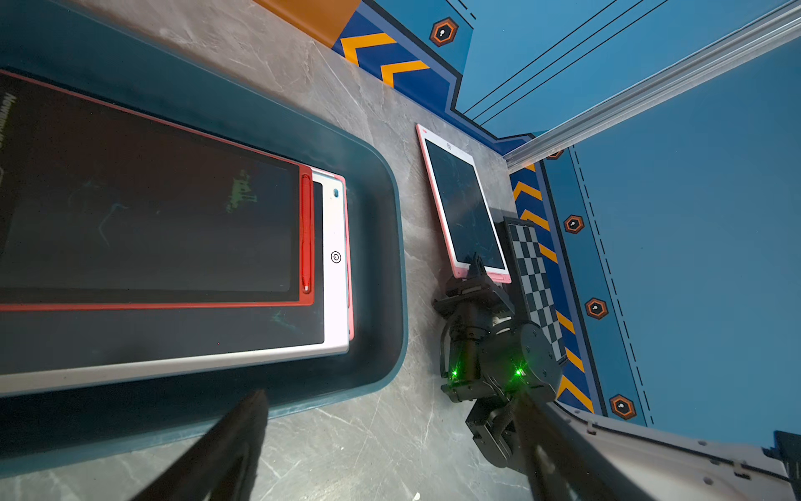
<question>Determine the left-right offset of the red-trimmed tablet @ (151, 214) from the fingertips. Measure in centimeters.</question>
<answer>Left 18.6 cm.</answer>
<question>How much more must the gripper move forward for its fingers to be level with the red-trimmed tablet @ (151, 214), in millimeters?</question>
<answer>142 mm.</answer>
